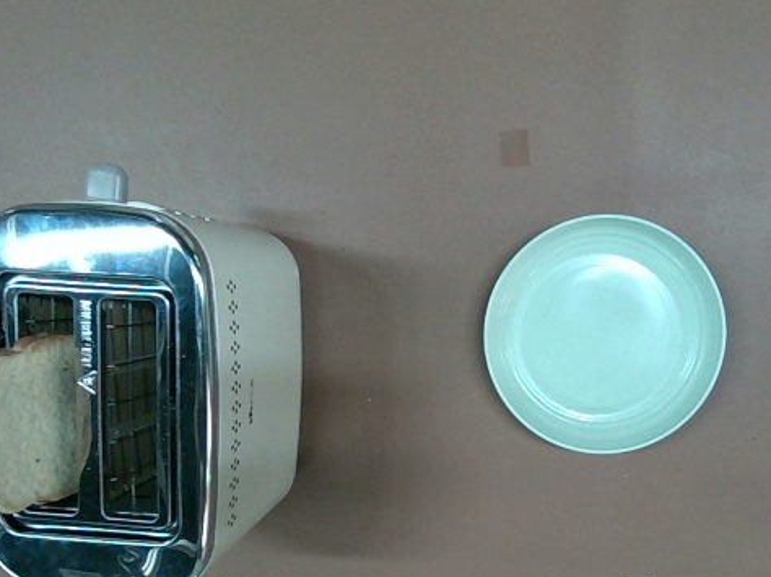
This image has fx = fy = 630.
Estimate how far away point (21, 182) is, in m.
0.550
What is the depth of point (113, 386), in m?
0.392
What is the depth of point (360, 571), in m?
0.579
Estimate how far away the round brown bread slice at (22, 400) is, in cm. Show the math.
Actual size ≈ 10.2 cm
Endpoints: (22, 338), (22, 509)
Size in pixels = 509 - 338 = 171 px
Distance = focal length * actual size / size in pixels = 630 * 10.2 / 171 = 37.6 cm
